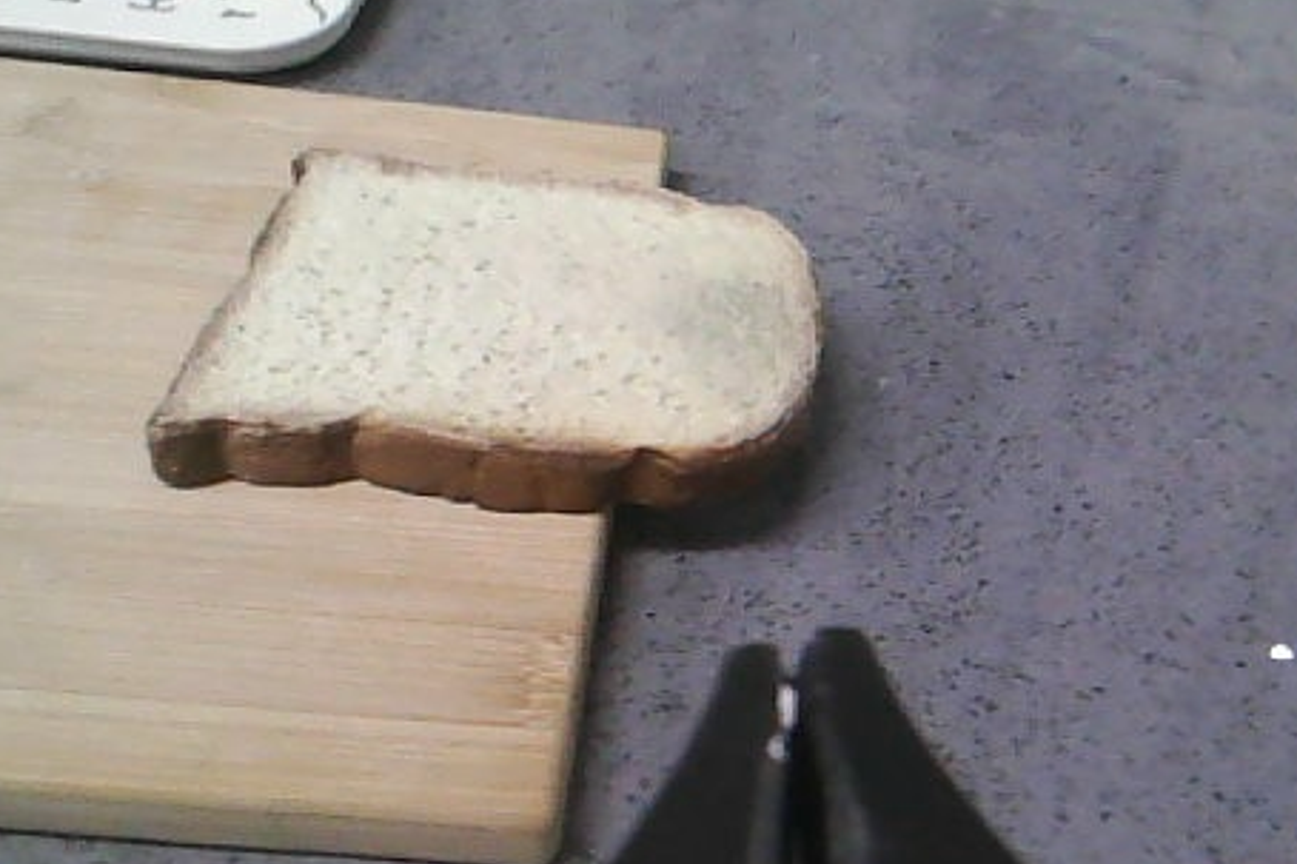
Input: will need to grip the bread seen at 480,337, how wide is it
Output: 5.4 in
